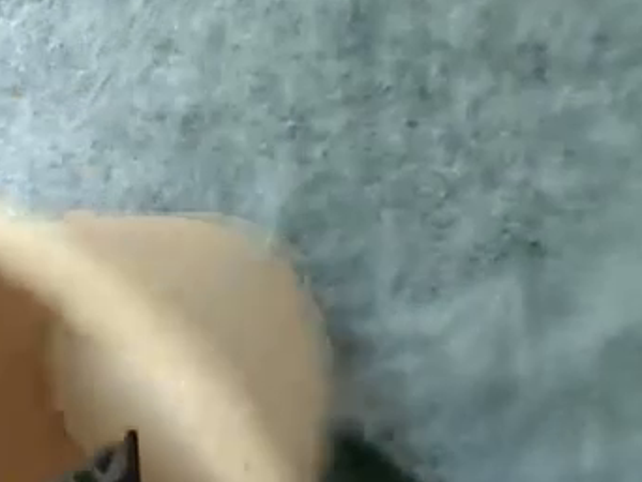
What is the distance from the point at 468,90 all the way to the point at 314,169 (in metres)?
0.027

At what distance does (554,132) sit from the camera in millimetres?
139

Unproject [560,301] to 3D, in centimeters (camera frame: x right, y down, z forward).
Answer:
(3.7, 1.0, 13.6)

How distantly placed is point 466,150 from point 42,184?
0.075 metres

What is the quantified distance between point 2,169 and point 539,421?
104 millimetres

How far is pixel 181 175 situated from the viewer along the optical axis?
0.149 m

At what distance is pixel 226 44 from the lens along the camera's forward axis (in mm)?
149

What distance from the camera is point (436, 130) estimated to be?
5.58 inches

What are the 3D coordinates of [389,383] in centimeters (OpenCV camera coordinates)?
(1.1, 2.3, 13.9)

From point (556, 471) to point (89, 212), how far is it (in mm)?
90

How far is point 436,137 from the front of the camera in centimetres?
14.2

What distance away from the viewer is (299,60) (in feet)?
0.481

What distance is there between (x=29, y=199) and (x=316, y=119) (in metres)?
0.055

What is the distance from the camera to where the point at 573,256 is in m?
0.137

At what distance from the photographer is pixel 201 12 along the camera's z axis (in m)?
0.150

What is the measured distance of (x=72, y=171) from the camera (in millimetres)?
152

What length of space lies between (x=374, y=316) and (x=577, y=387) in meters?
0.033

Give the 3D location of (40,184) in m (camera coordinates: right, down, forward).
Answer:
(-0.052, -0.011, 0.153)
